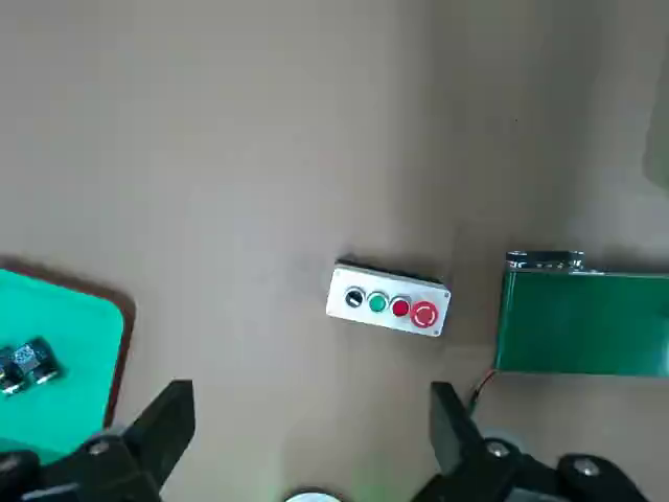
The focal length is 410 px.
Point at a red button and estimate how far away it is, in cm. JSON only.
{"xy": [423, 313], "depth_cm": 56.0}
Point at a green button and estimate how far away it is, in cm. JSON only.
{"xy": [377, 302], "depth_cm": 56.9}
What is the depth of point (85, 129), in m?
0.605
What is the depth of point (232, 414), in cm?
69.1
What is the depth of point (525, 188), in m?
0.612
